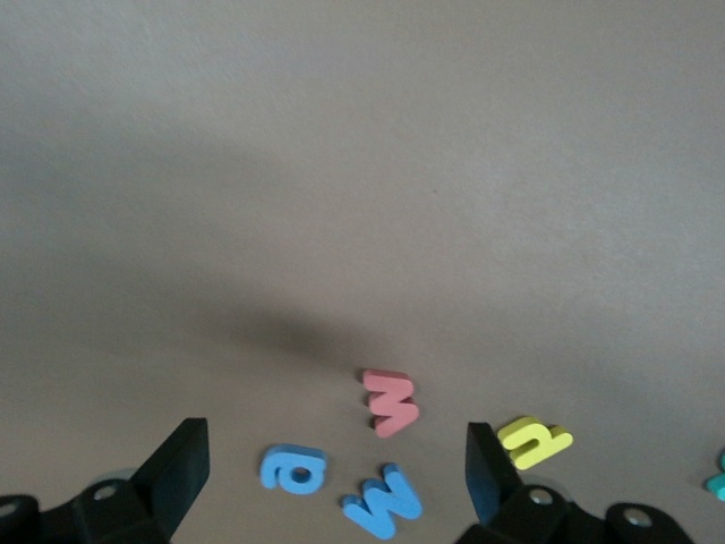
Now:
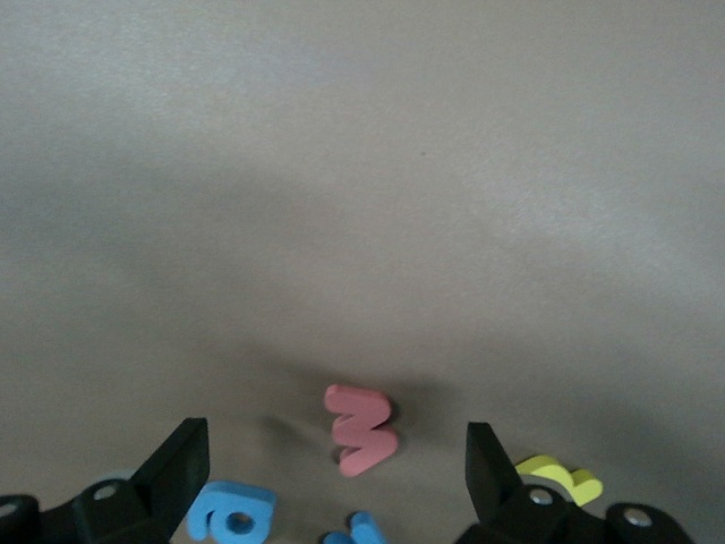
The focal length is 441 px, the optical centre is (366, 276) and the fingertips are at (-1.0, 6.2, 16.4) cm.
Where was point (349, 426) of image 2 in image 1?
[382, 401]
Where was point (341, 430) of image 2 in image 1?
[376, 403]
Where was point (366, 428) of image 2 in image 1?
[395, 402]
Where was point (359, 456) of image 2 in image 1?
[390, 422]
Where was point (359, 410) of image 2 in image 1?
[389, 389]
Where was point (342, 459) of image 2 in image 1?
[377, 425]
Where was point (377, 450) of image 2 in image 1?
[403, 418]
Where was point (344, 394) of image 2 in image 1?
[377, 377]
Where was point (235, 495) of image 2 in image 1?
[295, 454]
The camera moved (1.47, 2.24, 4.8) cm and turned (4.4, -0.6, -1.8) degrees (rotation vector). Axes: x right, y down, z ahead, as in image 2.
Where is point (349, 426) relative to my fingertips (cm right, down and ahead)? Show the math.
Same point in image 1: (382, 401)
Lens distortion: small
Without the rotation = (382, 401) rotated by (-4.4, 0.6, 1.8) degrees = (383, 439)
Shift in x = 383 − 349 = 34 px
Pixels from centre = 383 − 366 = 17 px
Depth = (focal length × move right − pixels from centre × move ahead) / shift = (441 × 1.47 − 17 × 4.8) / 34 = (648.27 − 81.6) / 34 = 566.67 / 34 = 16.7 cm
Right of the camera = (x − centre x) × depth / focal length = (349 − 366) × 16.7 / 441 = -0.6 cm
Down from the camera = (y − centre y) × depth / focal length = (426 − 276) × 16.7 / 441 = 5.7 cm
From the fingertips = (right, down, depth) − fingertips = (-0.6, 5.7, 16.7) − (-1.0, 6.2, 16.4) = (0.4, -0.5, 0.3) cm
Between the fingers? yes
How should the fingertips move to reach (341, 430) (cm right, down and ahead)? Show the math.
Same point in image 1: (376, 403)
Lens distortion: small
Without the rotation = (376, 403) rotated by (-4.4, 0.6, 1.8) degrees = (376, 441)
Shift in x = 376 − 341 = 35 px
Pixels from centre = 376 − 366 = 10 px
Depth = (focal length × move right − pixels from centre × move ahead) / shift = (441 × 1.47 − 10 × 4.8) / 35 = (648.27 − 48) / 35 = 600.27 / 35 = 17.2 cm
Right of the camera = (x − centre x) × depth / focal length = (341 − 366) × 17.2 / 441 = -1.0 cm
Down from the camera = (y − centre y) × depth / focal length = (430 − 276) × 17.2 / 441 = 6.0 cm
From the fingertips = (right, down, depth) − fingertips = (-1.0, 6.0, 17.2) − (-1.0, 6.2, 16.4) = (0.0, -0.2, 0.8) cm
Between the fingers? maybe
